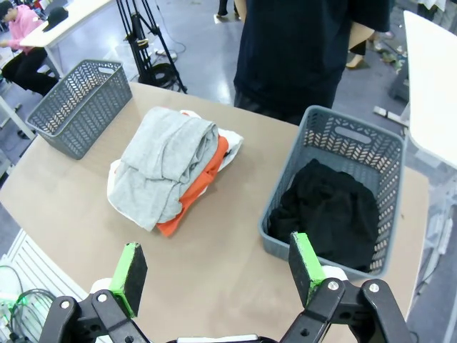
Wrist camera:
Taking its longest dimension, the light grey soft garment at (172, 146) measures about 240 millimetres.
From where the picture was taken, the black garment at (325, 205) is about 464 millimetres away.
